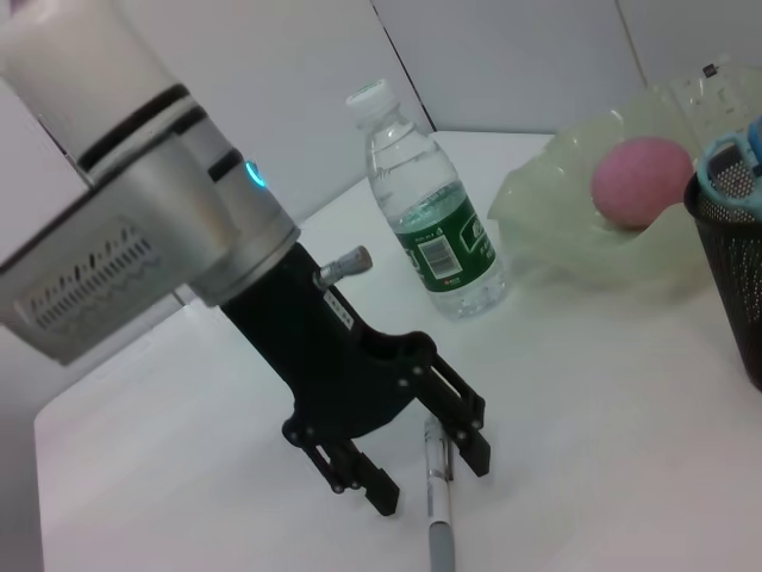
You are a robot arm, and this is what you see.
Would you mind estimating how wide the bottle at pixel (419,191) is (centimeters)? 5.8 cm.
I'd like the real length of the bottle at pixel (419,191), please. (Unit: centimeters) 17.9 cm.
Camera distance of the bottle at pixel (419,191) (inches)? 19.2 in.
